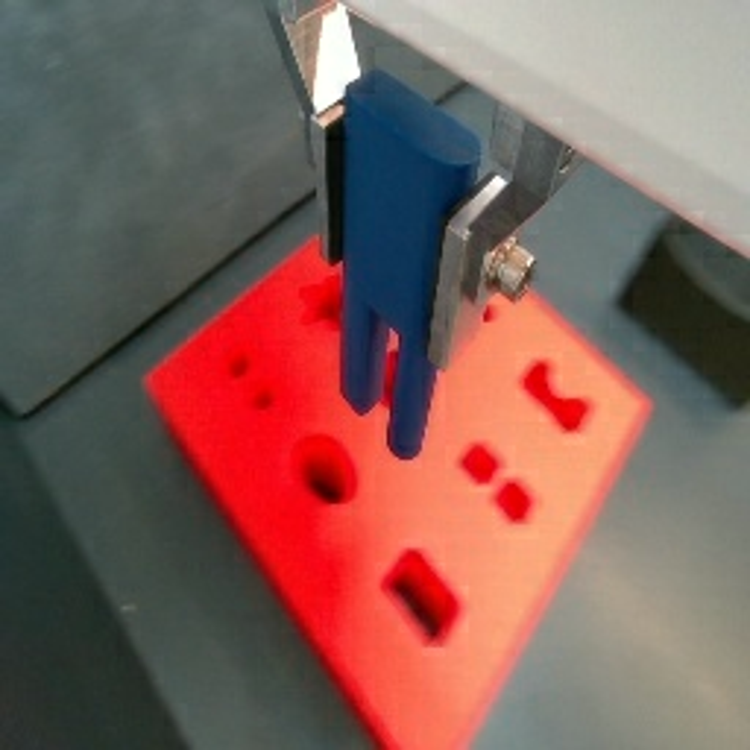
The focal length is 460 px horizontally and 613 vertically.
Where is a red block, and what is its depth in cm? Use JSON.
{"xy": [420, 584], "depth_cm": 26.2}
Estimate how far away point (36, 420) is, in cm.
31.4
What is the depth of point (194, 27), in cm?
35.0
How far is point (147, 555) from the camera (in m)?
0.282
